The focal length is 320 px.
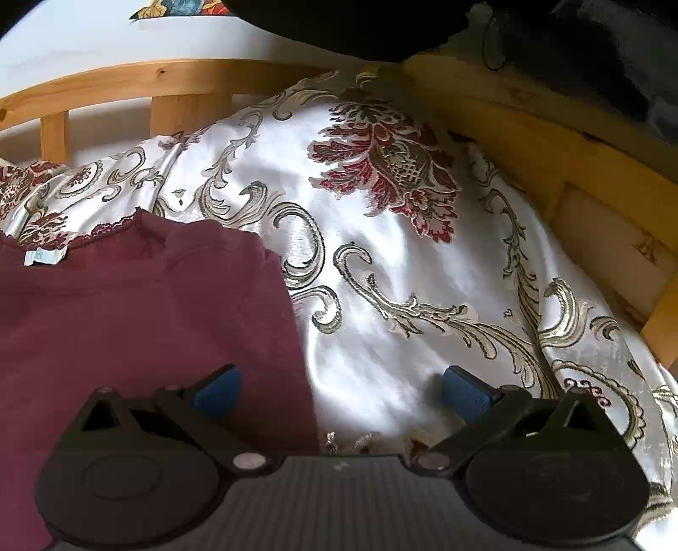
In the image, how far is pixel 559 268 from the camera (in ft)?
0.628

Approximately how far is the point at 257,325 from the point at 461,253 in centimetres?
16.4

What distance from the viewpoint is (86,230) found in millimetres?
196

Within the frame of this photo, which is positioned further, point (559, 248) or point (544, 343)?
point (559, 248)

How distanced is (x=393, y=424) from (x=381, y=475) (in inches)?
3.24

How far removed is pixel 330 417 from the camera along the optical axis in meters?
0.138

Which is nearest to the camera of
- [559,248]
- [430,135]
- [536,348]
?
[536,348]

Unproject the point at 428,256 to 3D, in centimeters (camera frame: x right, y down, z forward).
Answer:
(6.2, -2.9, 22.4)

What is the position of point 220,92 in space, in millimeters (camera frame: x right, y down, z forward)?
(-170, -281, 345)

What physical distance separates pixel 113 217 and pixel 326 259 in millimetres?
190

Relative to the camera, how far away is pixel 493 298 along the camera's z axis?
21.4 centimetres

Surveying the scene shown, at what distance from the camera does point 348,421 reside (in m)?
0.135

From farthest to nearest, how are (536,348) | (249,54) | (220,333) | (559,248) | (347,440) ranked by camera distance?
(249,54) > (559,248) > (536,348) > (220,333) > (347,440)

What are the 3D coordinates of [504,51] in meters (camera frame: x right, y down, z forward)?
(0.155, -0.236, 0.205)

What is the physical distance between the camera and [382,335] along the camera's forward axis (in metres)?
0.174

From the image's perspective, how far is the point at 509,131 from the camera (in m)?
0.272

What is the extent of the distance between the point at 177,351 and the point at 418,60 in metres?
0.513

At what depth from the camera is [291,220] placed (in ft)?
0.713

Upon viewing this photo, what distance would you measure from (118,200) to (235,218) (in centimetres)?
13.5

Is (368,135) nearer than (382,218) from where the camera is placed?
No

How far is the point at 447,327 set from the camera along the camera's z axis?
0.190 m

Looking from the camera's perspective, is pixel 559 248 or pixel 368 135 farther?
pixel 368 135

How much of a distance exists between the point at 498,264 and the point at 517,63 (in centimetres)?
20.3
